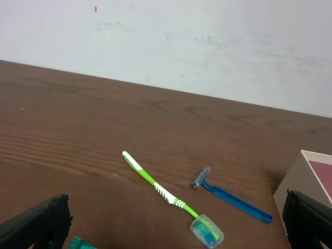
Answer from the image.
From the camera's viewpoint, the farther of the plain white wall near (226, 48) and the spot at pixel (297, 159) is the plain white wall near (226, 48).
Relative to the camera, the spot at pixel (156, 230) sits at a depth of 264 mm.
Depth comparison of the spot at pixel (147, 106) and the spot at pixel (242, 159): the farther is the spot at pixel (147, 106).
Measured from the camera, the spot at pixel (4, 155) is 331 mm away.
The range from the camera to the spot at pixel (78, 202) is 282 mm.
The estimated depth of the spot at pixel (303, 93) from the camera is 596 mm.
